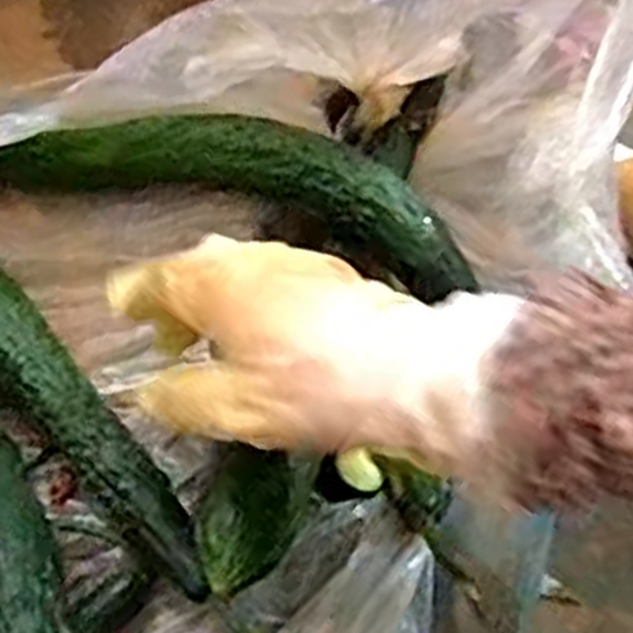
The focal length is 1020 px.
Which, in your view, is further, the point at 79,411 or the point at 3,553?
the point at 79,411

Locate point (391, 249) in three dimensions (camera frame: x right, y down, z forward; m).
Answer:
(0.035, -0.031, 0.477)

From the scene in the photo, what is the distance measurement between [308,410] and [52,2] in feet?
1.14

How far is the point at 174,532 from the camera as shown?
408mm

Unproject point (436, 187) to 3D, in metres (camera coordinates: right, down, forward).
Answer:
(0.060, -0.065, 0.513)

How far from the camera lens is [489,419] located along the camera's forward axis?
302 mm

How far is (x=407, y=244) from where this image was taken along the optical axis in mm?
472

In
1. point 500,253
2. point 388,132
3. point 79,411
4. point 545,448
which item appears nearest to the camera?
point 545,448

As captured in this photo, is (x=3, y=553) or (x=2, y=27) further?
(x=2, y=27)

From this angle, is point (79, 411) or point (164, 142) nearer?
point (79, 411)

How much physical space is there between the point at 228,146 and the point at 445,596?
0.22 meters

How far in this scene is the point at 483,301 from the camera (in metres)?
0.34

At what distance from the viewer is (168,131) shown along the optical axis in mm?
476

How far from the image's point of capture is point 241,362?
0.34 metres

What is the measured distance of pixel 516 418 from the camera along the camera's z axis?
298 millimetres

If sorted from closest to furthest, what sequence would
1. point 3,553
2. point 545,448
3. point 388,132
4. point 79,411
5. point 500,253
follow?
point 545,448 < point 3,553 < point 79,411 < point 500,253 < point 388,132

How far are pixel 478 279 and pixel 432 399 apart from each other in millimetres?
181

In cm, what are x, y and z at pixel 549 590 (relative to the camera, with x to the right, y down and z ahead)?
(12.4, 14.6, 57.1)

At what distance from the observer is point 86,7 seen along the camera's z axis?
1.849ft

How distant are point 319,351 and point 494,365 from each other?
5.5cm

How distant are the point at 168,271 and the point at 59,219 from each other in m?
0.14

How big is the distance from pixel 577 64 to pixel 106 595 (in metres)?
0.33

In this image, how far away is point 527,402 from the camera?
296mm
